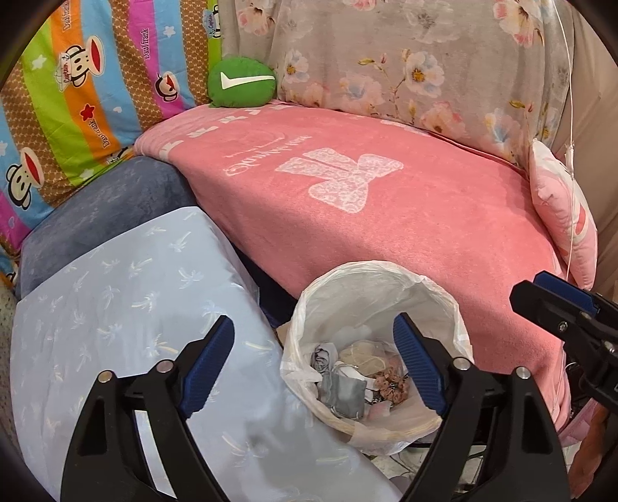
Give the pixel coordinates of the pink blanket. 386,201
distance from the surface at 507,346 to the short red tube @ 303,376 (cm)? can't see any short red tube
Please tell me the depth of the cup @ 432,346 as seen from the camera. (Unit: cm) cup not visible
